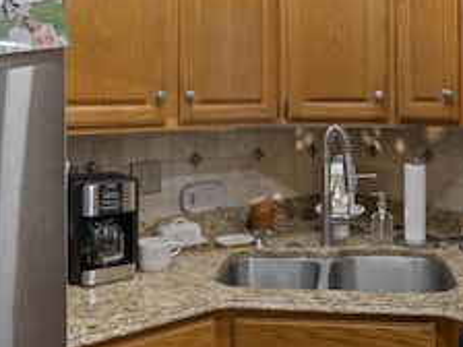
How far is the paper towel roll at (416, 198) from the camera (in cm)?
224.6
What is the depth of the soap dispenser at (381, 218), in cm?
238.9
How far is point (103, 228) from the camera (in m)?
1.841
